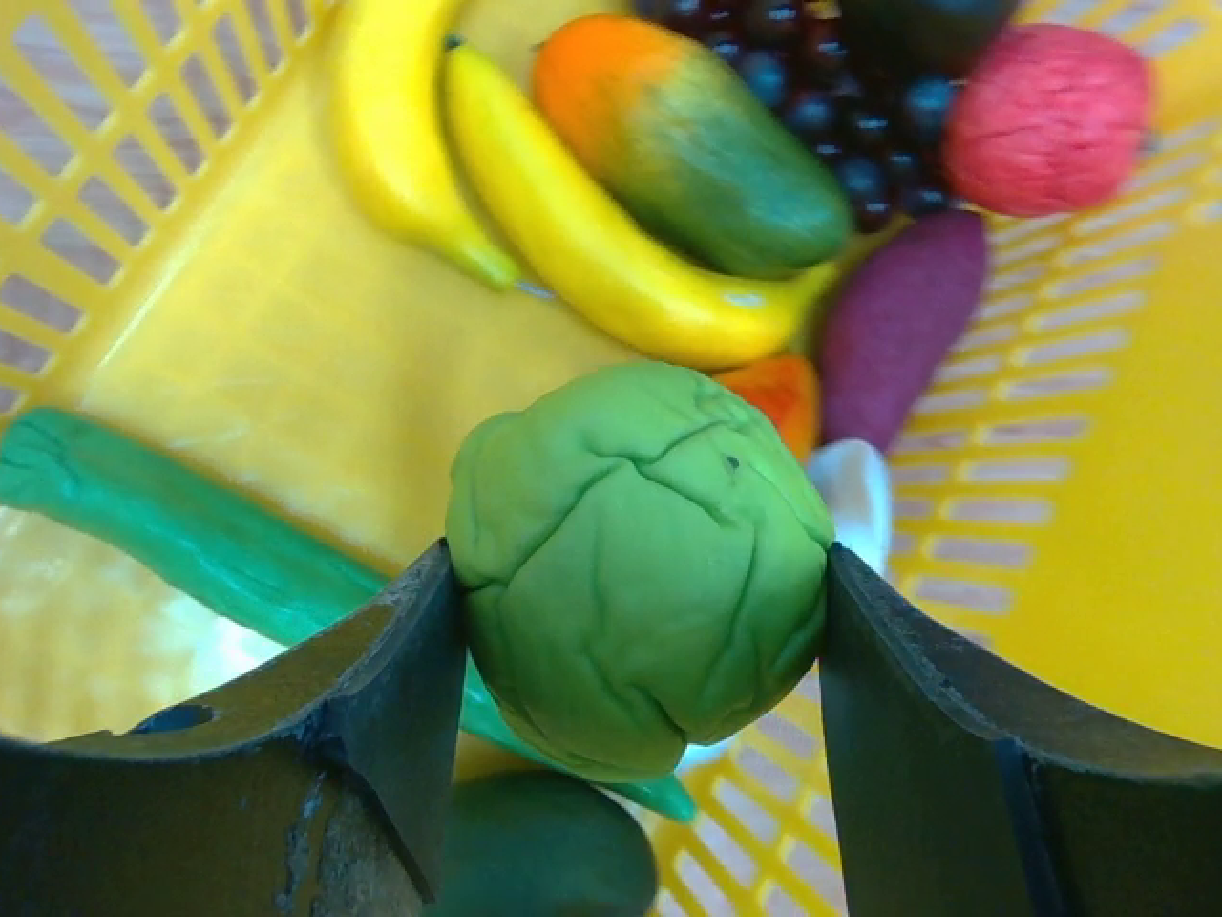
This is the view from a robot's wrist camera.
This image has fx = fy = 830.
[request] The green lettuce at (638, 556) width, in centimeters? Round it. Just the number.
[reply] 6
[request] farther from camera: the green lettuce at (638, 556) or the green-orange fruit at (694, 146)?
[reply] green-orange fruit
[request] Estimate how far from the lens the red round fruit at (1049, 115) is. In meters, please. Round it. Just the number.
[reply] 0.27
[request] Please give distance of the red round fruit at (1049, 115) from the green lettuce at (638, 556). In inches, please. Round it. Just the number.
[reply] 9
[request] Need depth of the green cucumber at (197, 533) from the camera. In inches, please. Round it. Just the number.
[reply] 9
